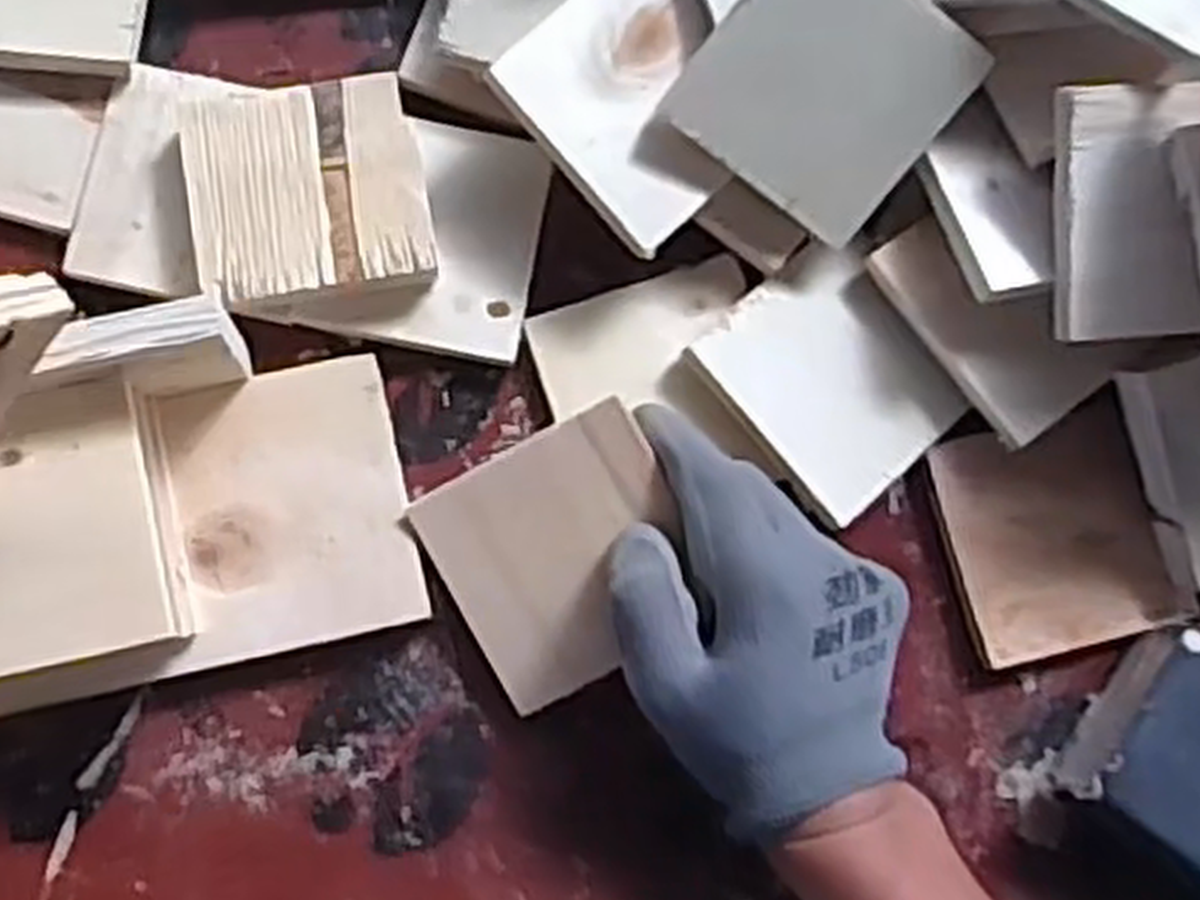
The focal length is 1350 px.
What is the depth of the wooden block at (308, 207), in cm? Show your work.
Opposite edges: (188, 212), (424, 174)
Real span: about 9.3 cm
Span in the image = sqrt((424 - 188)^2 + (212 - 174)^2) = 239 px
Distance from the camera = focal length * real span / span in the image = 1350 * 9.3 / 239 = 52.5 cm
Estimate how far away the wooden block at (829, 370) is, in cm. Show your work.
Opposite edges: (756, 287), (904, 473)
Real span: about 9.2 cm
Span in the image = sqrt((904 - 756)^2 + (473 - 287)^2) = 238 px
Distance from the camera = focal length * real span / span in the image = 1350 * 9.2 / 238 = 52.2 cm
